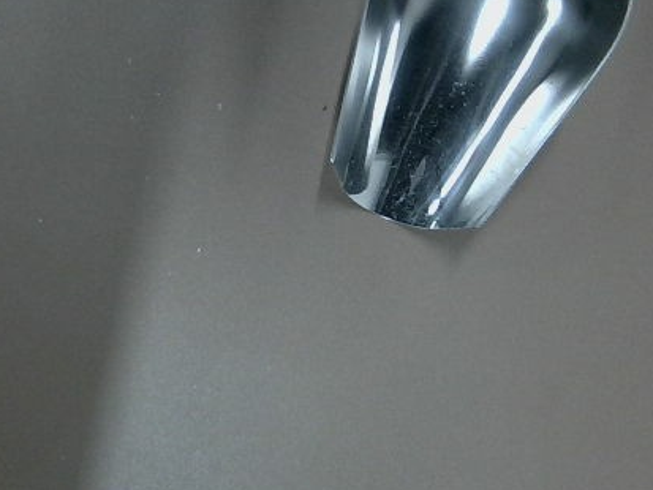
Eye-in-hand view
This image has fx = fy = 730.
**Question:** What is the Euclidean distance between the spot at (x=291, y=78) and the metal scoop at (x=479, y=40), in mm? Tell me briefly.
**Answer:** It comes to 79 millimeters.

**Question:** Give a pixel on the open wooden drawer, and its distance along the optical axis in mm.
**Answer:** There isn't an open wooden drawer in this view.

